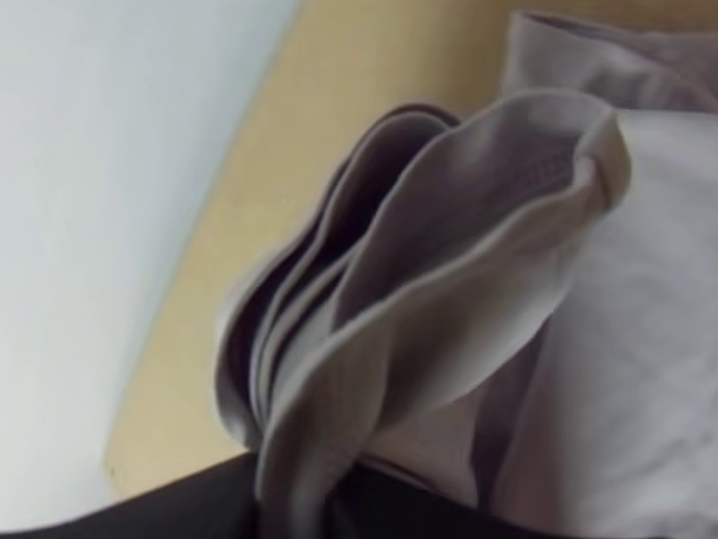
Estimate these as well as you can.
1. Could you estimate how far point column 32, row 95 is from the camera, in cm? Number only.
27.5
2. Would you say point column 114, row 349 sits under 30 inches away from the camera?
yes
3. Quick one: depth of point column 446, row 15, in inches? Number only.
9.3
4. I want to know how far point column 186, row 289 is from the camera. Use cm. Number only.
41.0
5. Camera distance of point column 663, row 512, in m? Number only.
0.159
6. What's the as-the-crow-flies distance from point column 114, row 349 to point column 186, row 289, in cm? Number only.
12.3
